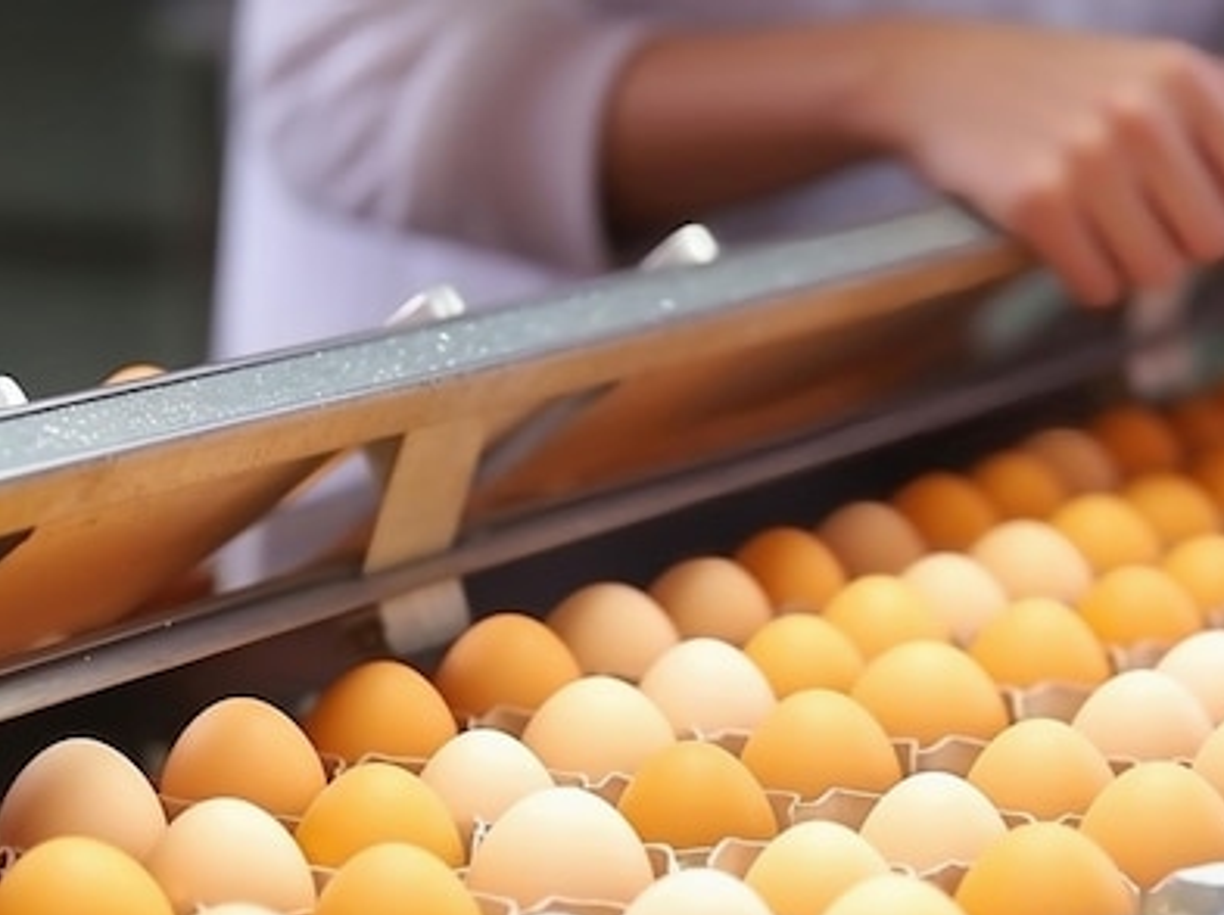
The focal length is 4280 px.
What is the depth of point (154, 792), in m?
1.09
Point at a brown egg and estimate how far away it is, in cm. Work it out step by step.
Position in the image: (559, 851)
Edge pixels: (474, 854), (643, 848)
Size in pixels = sqrt((643 - 474)^2 + (854 - 848)^2) = 169 px
Actual size ≈ 4.1 cm
Depth = focal length * actual size / size in pixels = 4280 * 4.1 / 169 = 103.8 cm
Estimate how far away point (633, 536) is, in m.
1.34
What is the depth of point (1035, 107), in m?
1.45
